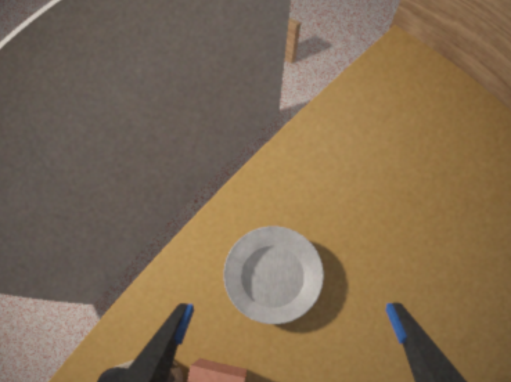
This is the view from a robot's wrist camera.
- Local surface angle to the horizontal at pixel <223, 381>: 1 degree
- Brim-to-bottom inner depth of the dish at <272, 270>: 29 mm
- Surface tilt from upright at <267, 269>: 90 degrees
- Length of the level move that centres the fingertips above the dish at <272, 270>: 40 mm
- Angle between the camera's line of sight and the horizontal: 68 degrees
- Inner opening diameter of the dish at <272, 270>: 121 mm
